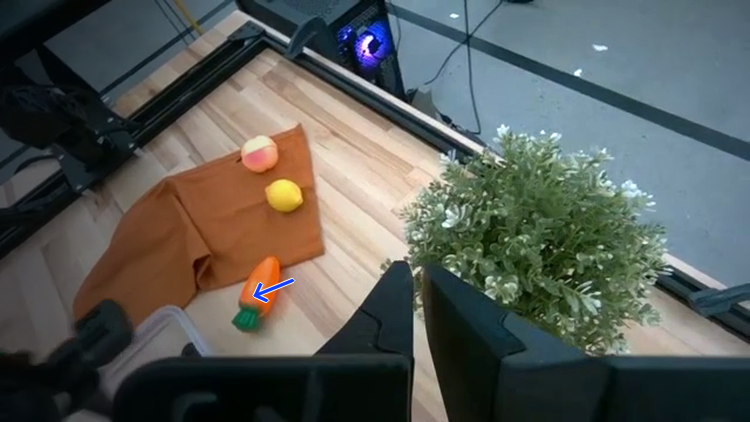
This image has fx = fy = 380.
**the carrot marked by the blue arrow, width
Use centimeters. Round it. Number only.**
4

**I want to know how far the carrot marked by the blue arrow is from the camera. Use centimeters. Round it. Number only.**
45

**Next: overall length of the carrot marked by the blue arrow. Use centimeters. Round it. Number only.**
9

